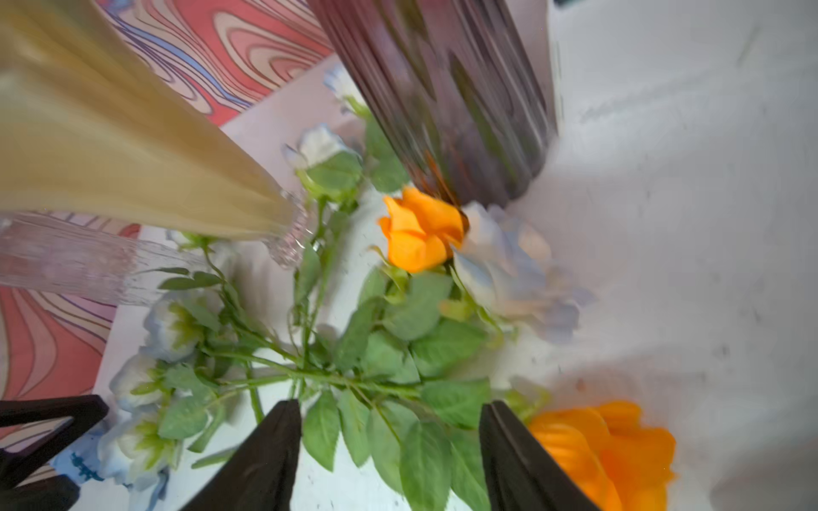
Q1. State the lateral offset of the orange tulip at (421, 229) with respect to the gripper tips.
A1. Right 1.7 centimetres.

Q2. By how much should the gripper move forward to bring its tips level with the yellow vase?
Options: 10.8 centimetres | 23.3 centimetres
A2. 10.8 centimetres

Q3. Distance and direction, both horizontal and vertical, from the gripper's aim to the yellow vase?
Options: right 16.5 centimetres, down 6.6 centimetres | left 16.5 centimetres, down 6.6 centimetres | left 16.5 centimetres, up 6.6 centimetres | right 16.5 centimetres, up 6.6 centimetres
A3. left 16.5 centimetres, up 6.6 centimetres

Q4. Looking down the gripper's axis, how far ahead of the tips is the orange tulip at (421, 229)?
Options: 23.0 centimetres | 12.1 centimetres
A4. 12.1 centimetres

